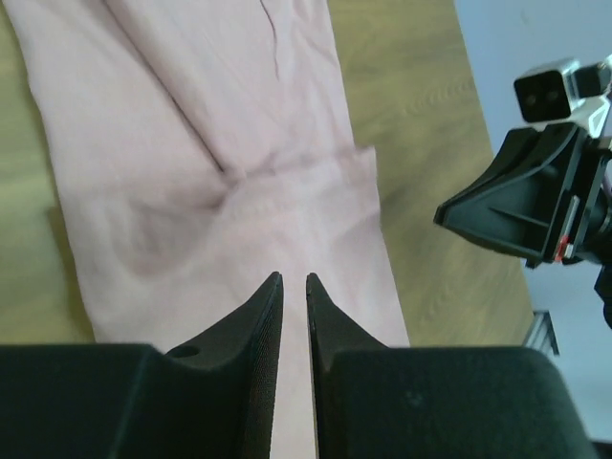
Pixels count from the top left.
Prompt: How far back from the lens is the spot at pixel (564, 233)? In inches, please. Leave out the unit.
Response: 10.3

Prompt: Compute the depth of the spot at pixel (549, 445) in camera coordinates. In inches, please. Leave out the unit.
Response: 1.1

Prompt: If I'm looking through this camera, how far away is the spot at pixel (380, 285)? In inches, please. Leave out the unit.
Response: 13.9

